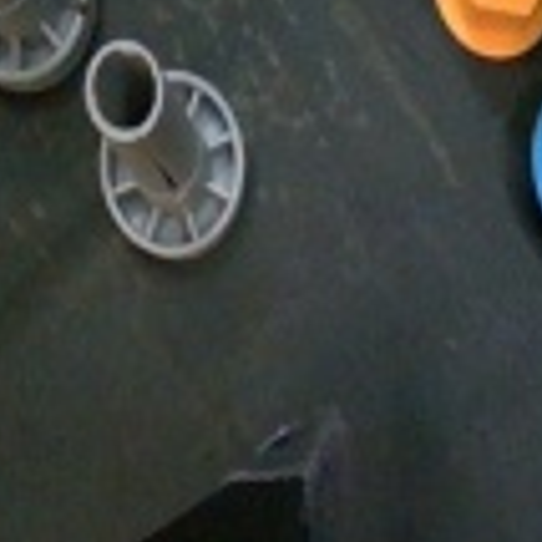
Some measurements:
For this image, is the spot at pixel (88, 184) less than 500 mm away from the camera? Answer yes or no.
yes
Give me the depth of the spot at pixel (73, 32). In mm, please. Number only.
198
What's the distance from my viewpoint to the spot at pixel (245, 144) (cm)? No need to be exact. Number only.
20
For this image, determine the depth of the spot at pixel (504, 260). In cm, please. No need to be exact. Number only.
19
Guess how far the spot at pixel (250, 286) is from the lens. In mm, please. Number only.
196
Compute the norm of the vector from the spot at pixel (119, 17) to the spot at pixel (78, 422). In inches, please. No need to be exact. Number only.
3
